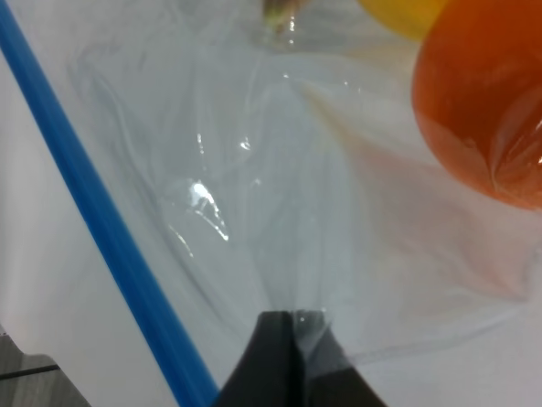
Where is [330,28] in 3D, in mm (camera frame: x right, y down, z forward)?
(30, -89, 284)

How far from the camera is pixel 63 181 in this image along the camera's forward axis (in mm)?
416

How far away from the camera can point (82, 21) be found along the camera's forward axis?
0.41 metres

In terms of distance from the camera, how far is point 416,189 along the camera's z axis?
0.25 m

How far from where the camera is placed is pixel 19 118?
46.7cm

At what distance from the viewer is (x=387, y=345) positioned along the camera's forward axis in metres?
0.24

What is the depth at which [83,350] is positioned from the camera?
388 mm

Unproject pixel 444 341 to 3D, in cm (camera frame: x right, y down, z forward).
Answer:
(7.2, 5.7, 22.9)

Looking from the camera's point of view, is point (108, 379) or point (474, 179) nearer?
point (474, 179)

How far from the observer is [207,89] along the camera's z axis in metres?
0.34

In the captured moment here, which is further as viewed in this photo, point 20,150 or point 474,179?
point 20,150

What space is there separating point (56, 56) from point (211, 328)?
25.0cm

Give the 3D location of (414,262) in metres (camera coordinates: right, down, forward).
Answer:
(0.064, 0.027, 0.246)

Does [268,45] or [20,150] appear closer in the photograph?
[268,45]

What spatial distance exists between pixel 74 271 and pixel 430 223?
0.879 ft

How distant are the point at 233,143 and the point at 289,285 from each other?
0.09 meters

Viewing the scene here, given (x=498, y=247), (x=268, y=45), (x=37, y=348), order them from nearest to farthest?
(x=498, y=247), (x=268, y=45), (x=37, y=348)

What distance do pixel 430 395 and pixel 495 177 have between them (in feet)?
0.30

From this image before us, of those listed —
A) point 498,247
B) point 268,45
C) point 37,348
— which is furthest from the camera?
point 37,348

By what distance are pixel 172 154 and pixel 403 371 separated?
192 millimetres

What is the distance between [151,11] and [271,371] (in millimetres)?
331

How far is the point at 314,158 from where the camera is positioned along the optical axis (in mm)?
282

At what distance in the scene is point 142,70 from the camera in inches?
14.73
